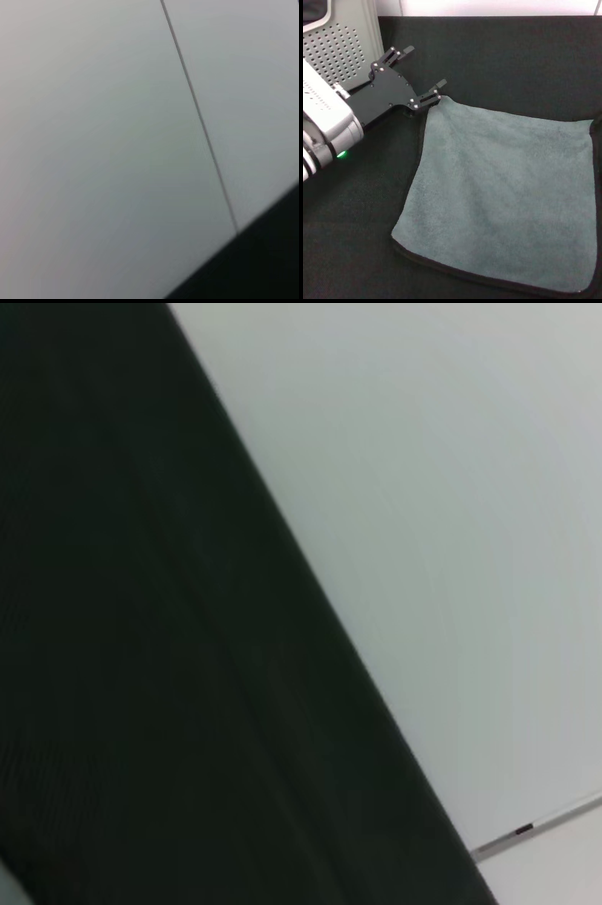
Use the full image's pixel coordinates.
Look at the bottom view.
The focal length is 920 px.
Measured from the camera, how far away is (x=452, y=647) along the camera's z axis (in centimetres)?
44.9

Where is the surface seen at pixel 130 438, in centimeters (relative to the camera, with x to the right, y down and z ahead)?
(-6.3, -6.2, 35.1)

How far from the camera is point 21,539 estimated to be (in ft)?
0.86

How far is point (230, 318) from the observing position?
483 mm

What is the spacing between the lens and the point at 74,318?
36.1 cm

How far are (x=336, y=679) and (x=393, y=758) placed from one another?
0.04m

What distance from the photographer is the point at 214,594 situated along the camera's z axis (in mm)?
347

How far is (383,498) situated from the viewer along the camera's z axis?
45.6 cm

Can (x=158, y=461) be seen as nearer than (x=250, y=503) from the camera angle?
Yes

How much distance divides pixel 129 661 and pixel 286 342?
9.56 inches

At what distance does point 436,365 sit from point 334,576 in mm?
113

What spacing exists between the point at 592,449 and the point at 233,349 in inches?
7.38

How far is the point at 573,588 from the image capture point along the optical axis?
438mm

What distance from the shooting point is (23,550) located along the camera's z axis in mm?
262

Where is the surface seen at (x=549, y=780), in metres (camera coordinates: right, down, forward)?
(0.120, 0.085, 0.444)

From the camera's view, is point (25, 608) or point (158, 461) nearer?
point (25, 608)

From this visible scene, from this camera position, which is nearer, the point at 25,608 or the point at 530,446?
the point at 25,608

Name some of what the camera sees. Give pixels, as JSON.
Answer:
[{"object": "tablecloth", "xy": [140, 634]}]
